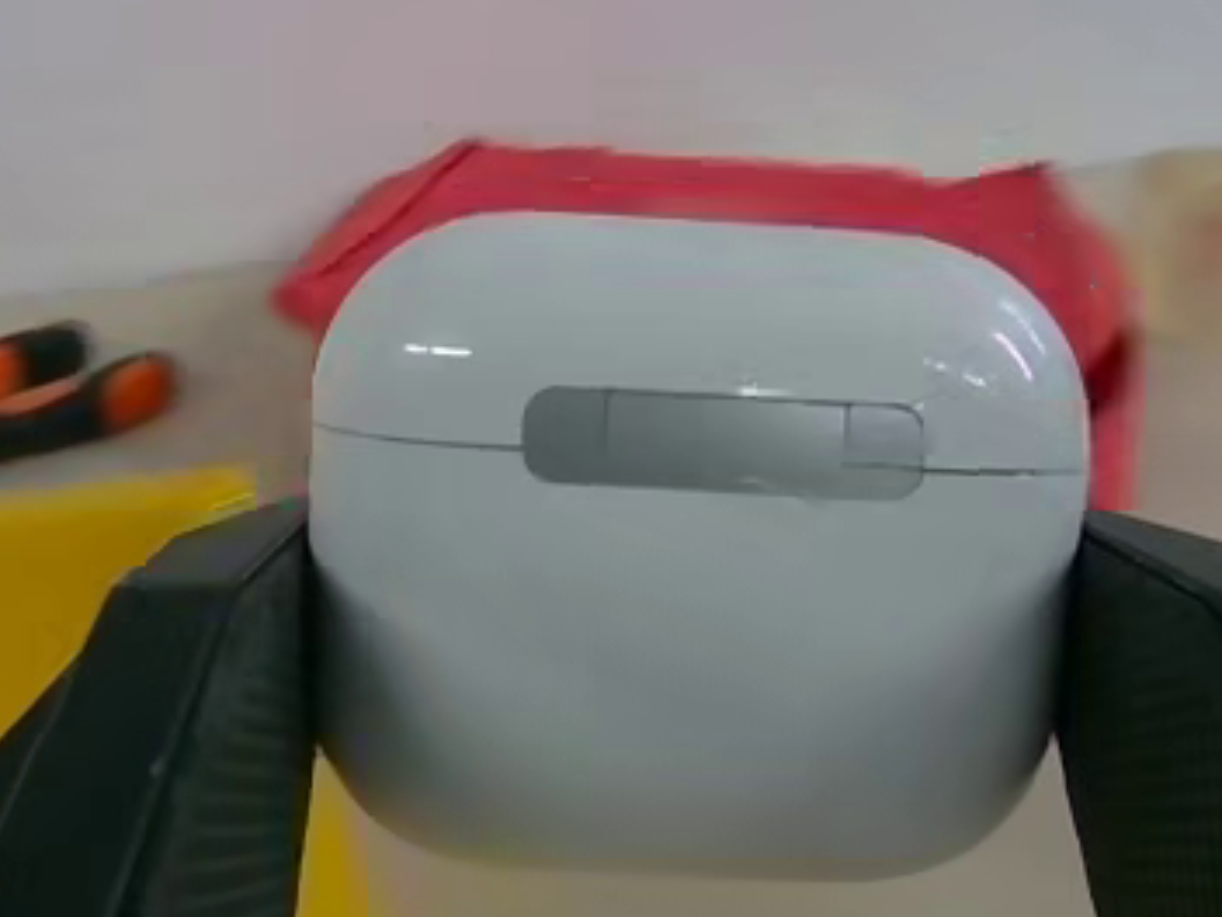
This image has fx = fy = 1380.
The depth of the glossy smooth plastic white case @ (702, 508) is 9 cm.
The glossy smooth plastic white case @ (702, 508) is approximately 5 cm in width.
